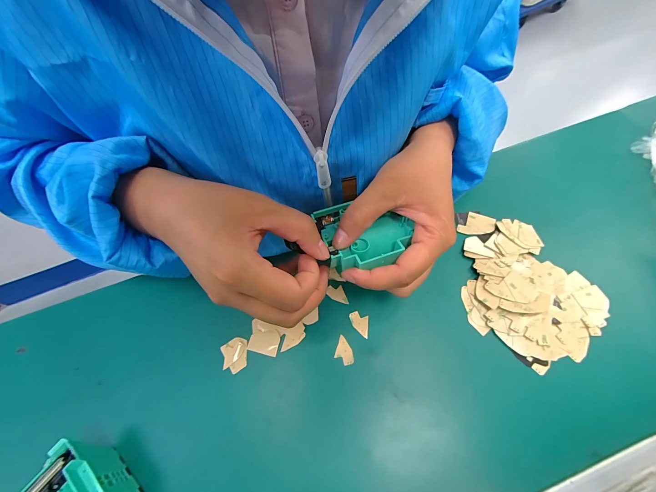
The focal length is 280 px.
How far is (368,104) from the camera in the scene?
201 millimetres

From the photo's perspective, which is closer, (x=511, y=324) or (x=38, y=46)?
(x=38, y=46)

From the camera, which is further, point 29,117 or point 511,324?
point 511,324

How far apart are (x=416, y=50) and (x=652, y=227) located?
0.329 meters

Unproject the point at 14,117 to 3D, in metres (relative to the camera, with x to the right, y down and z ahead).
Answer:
(-0.221, -0.091, 0.197)

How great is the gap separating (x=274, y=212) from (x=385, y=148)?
10.1 centimetres

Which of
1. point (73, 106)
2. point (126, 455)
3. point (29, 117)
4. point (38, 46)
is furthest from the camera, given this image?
point (126, 455)

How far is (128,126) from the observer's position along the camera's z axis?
0.652 feet

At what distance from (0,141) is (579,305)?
0.513 metres

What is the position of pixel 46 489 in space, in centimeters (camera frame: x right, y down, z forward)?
(-20.5, 17.7, 20.4)

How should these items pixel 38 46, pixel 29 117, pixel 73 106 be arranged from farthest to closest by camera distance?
1. pixel 29 117
2. pixel 73 106
3. pixel 38 46

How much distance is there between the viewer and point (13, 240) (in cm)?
105.3

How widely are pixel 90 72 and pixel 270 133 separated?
0.368ft

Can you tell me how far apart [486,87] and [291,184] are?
23.4cm

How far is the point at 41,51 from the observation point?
6.30 inches

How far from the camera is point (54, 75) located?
6.55 inches

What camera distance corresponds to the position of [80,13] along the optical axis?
0.143 meters

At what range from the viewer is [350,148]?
214mm

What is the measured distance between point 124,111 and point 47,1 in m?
0.058

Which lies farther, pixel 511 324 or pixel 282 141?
pixel 511 324

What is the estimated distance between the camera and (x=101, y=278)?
1092 mm

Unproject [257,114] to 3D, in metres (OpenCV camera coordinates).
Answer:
(-0.050, -0.092, 0.196)

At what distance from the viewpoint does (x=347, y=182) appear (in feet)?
0.763
